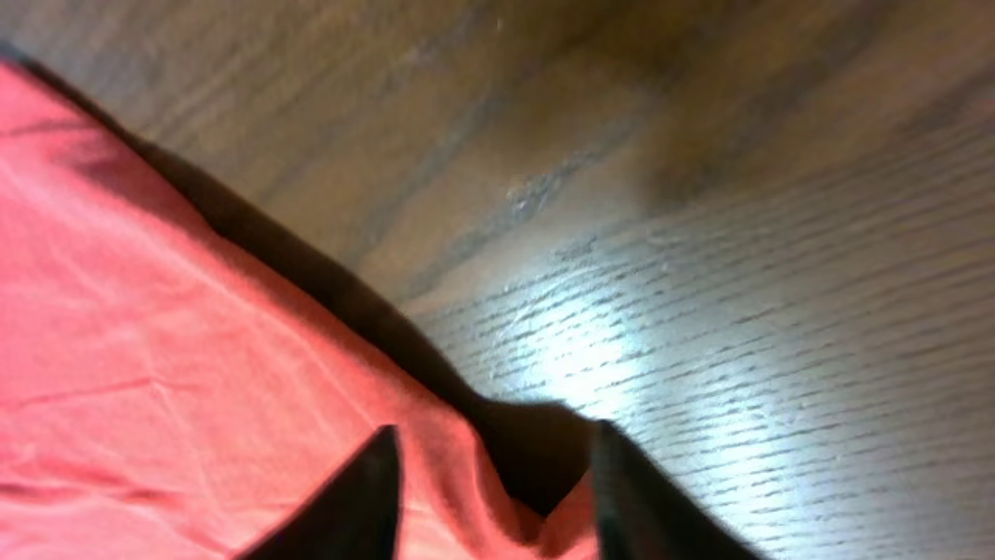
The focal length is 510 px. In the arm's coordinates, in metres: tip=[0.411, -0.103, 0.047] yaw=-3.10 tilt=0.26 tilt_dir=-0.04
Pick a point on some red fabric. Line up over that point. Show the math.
Red fabric: at (195, 394)
Going straight down, the gripper lands at: (546, 320)
Gap right in the picture ≈ -0.145 m
Gap up in the picture ≈ -0.057 m
Picture right, in the arm's axes = (cos(yaw), sin(yaw)) = (cos(-3.10), sin(-3.10)) = (-0.999, -0.042)
Picture up, in the arm's axes = (-sin(yaw), cos(yaw)) = (0.042, -0.999)
Move = gap right * picture right + gap up * picture up = -0.145 * (-0.999, -0.042) + (-0.057) * (0.042, -0.999) = (0.142, 0.063) m
New position = tip + move = (0.411, -0.103) + (0.142, 0.063) = (0.553, -0.040) m
Length of the move = sqrt(0.142^2 + 0.063^2) = 0.155 m
Already lined up (within 0.02 m)? 0.155 >= 0.02, so no
